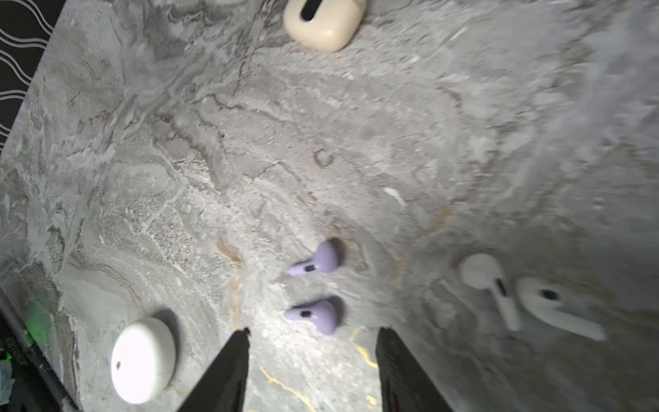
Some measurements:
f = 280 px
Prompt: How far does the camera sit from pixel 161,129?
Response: 0.239 meters

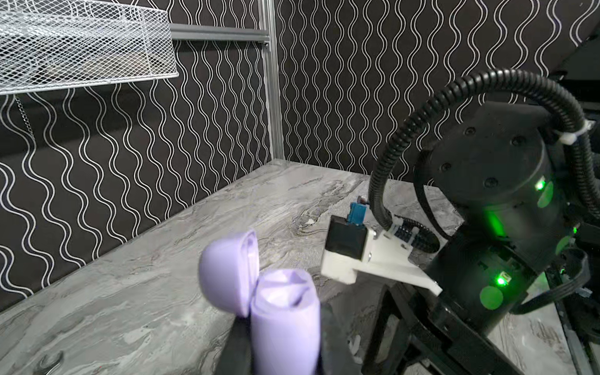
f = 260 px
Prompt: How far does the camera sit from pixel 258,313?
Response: 0.071 meters

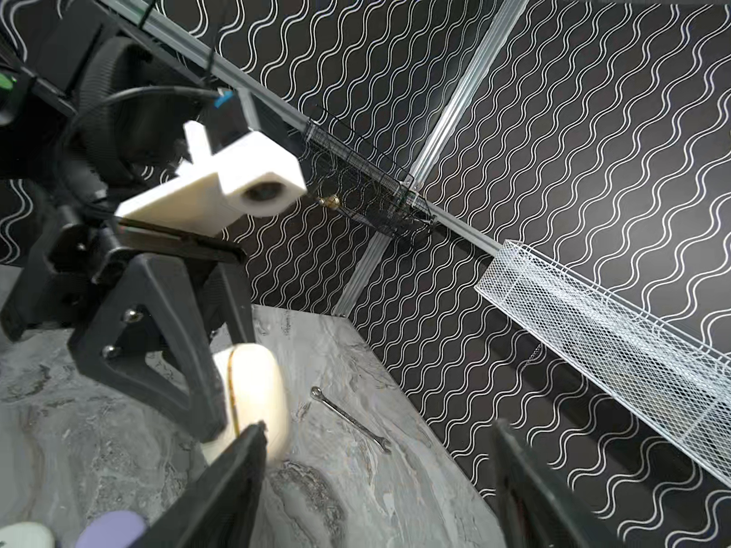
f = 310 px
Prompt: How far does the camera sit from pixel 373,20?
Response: 0.608 meters

